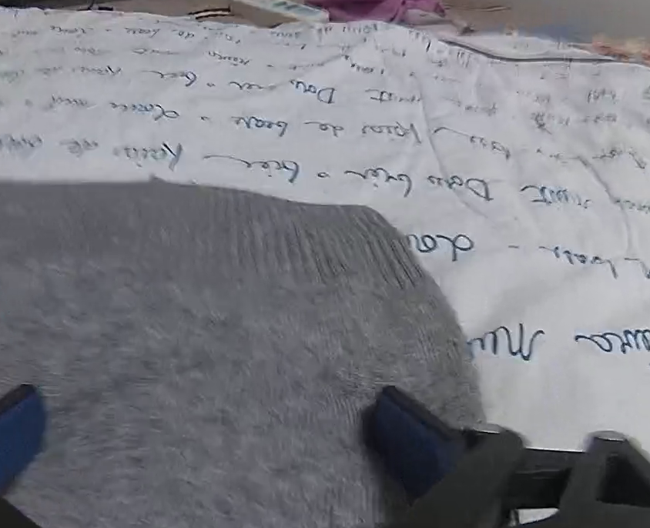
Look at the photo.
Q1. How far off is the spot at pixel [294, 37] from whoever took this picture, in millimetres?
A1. Roughly 525 mm.

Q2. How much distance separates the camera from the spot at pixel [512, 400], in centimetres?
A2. The spot at pixel [512, 400] sits about 17 cm away.

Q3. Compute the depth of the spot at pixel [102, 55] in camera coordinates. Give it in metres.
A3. The camera is 0.42 m from the spot at pixel [102, 55].

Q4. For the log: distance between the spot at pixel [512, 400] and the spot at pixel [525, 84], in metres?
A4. Around 0.39 m.

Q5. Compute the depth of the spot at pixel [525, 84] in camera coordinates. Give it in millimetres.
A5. 476 mm.

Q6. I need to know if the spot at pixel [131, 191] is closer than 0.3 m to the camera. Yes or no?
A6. yes

